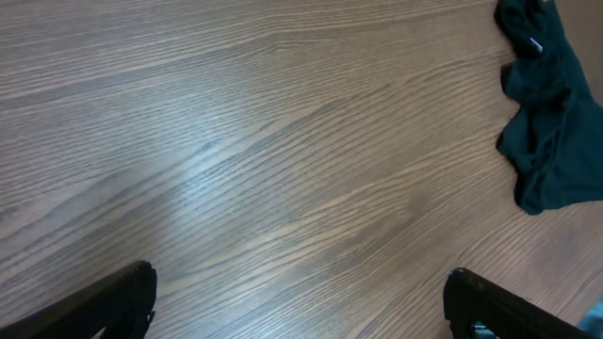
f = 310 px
The distance between the lens and point x=475, y=215 is 50 cm.
Between the dark garment at pixel x=545, y=112 and point x=354, y=55, the one that comes first in depth is point x=354, y=55.
The Euclidean distance from the dark garment at pixel x=545, y=112 to point x=452, y=47 measures 22 cm.
